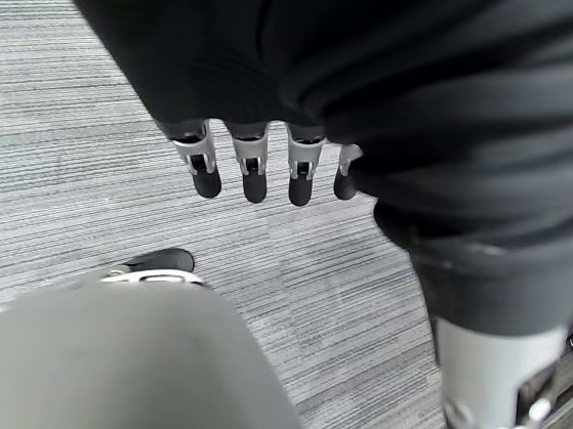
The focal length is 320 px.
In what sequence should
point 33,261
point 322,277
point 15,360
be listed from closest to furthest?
point 15,360 < point 33,261 < point 322,277

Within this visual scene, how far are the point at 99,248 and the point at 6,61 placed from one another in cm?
34.7

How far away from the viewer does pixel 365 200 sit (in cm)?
75.7

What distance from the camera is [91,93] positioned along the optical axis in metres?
0.599

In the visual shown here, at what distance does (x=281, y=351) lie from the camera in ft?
2.111

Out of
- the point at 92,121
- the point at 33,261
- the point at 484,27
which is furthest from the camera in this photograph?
the point at 92,121

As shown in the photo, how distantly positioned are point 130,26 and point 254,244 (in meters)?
0.597

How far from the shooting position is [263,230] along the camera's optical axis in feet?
2.179

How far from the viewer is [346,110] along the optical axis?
0.200 feet

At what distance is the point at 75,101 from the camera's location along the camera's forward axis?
0.589 meters

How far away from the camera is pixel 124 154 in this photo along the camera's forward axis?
1.971ft

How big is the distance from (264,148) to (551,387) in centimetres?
13.0

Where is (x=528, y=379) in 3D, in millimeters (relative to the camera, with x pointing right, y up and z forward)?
(39, -26, 49)

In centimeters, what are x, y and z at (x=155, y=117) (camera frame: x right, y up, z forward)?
(-4.2, 3.1, 10.7)

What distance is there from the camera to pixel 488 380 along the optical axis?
0.051 meters

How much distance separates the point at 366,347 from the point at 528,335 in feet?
2.418

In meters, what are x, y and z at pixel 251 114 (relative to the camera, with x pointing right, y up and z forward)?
(-0.010, 0.029, 0.095)

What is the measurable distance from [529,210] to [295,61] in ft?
0.147

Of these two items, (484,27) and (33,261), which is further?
(33,261)

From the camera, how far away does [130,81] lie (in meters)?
0.089

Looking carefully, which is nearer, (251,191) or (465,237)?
(465,237)

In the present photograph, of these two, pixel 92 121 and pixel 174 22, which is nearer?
pixel 174 22

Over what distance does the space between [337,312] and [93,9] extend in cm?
70.0
